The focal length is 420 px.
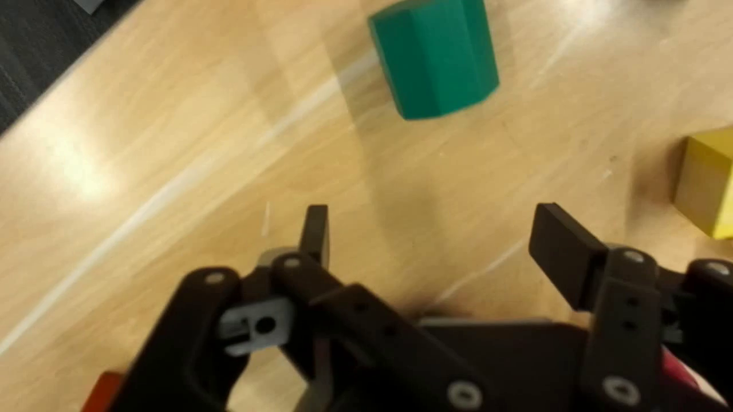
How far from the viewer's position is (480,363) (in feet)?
0.257

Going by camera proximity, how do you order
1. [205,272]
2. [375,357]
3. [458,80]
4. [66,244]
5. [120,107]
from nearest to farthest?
[375,357]
[205,272]
[458,80]
[120,107]
[66,244]

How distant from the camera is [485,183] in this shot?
198mm

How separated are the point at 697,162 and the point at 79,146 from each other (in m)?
0.266

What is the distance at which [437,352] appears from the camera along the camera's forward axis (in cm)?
7.4

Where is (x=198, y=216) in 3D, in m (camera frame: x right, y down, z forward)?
(-0.076, 0.004, 0.187)

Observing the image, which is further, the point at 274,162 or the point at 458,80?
the point at 274,162

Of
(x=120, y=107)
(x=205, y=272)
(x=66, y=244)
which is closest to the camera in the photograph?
(x=205, y=272)

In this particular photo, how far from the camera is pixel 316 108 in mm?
173

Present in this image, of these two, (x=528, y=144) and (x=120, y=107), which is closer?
(x=120, y=107)

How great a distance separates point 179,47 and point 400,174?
4.00 inches

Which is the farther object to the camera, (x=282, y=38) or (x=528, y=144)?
(x=528, y=144)

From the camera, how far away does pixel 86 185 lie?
0.175 metres

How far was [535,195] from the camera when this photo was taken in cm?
20.5

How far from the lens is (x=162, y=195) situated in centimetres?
18.1

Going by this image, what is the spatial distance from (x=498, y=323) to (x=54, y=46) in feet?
3.800

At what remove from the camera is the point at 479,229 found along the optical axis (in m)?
0.209

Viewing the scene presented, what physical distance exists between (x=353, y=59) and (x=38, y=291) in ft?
0.583

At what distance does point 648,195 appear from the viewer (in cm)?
21.3

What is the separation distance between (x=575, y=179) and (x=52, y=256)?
9.60 inches

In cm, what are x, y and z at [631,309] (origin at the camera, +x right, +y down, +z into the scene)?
(5.6, 2.2, 9.0)

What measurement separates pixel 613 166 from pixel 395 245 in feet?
0.367

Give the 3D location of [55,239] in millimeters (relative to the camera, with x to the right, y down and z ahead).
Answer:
(-136, 14, 183)
